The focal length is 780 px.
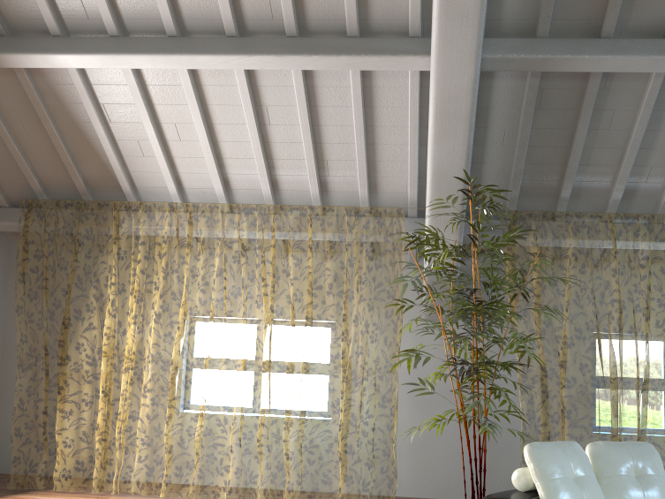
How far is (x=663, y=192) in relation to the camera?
21.4ft

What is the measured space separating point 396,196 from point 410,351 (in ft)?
6.24

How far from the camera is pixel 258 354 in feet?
46.7

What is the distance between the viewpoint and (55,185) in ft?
23.7

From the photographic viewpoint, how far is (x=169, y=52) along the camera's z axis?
550 cm

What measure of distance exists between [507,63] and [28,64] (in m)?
3.37

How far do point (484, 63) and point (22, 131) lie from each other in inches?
153

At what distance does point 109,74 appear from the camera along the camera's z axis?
238 inches

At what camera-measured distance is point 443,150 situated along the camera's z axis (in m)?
5.55

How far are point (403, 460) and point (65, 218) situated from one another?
38.0 ft

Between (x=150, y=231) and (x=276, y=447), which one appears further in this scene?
(x=150, y=231)

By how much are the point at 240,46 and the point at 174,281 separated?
10806 mm

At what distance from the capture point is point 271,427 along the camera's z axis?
14034mm

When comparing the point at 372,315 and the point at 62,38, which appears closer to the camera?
the point at 62,38

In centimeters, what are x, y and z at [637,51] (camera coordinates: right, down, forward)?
(201, -130, 515)

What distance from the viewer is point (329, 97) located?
19.8 feet

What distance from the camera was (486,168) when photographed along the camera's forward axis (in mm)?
6509

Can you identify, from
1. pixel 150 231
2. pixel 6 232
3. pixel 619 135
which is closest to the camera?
pixel 619 135

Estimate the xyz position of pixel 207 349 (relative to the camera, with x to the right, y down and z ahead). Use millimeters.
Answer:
(-3562, 2839, 22273)

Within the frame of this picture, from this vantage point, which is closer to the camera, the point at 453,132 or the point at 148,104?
the point at 453,132

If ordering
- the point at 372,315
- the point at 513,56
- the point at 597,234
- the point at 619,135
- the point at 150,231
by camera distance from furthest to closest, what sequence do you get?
the point at 150,231
the point at 372,315
the point at 597,234
the point at 619,135
the point at 513,56

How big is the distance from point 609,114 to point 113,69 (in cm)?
377

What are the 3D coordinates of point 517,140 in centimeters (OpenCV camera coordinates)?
(145, -85, 614)
